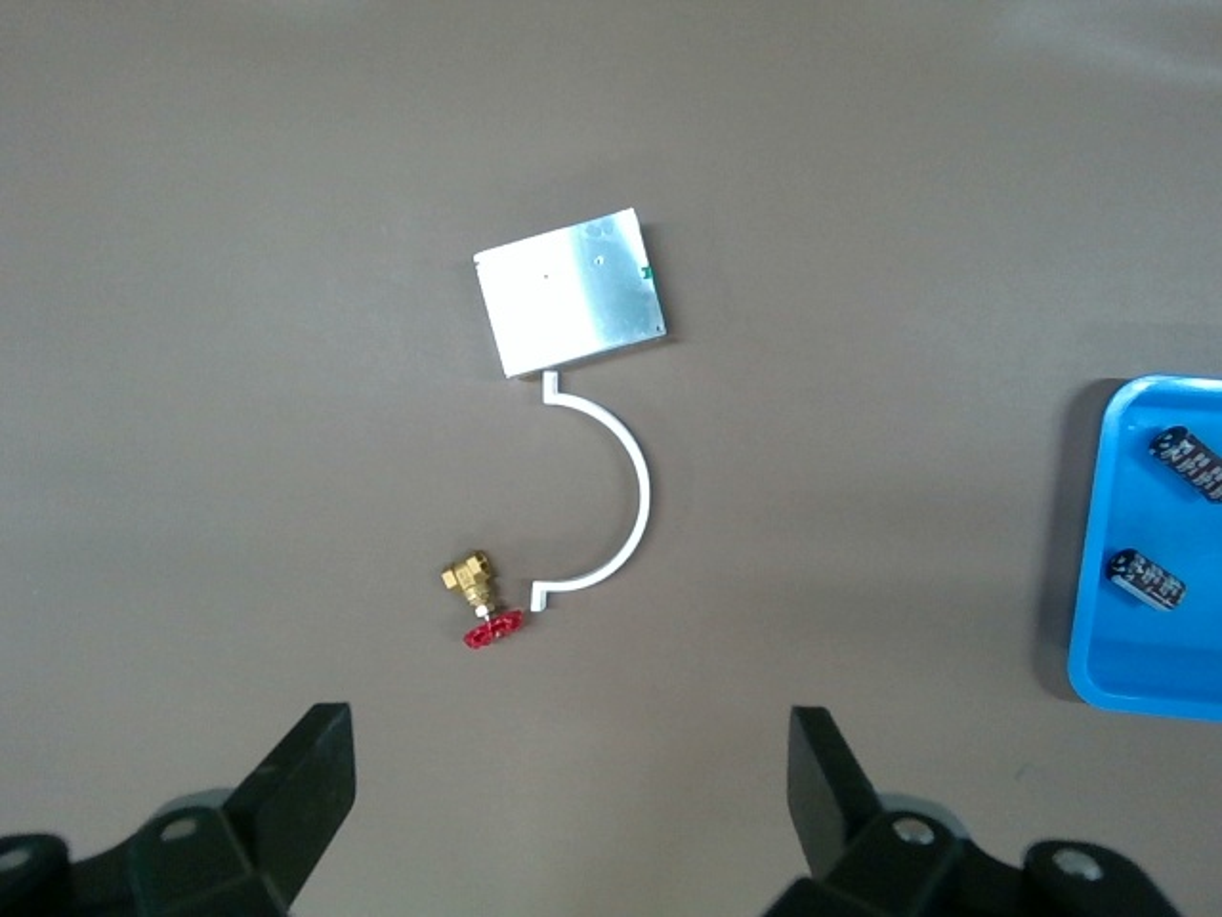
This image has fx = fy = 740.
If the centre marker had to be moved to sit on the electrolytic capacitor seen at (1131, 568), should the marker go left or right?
right
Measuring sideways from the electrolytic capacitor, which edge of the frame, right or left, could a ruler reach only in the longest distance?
left
